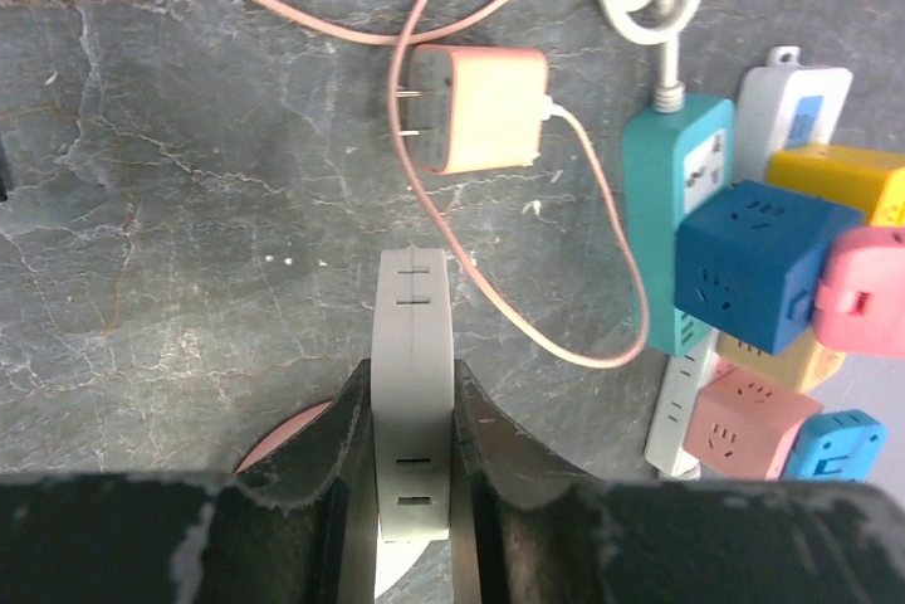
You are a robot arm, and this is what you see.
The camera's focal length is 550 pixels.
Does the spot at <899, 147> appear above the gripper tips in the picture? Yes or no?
Yes.
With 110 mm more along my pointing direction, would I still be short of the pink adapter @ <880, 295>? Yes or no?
No.
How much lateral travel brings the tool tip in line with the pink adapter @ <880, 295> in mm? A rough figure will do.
right: 209
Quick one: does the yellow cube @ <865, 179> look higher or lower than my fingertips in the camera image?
Higher.
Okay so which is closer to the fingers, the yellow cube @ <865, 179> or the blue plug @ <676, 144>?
blue plug
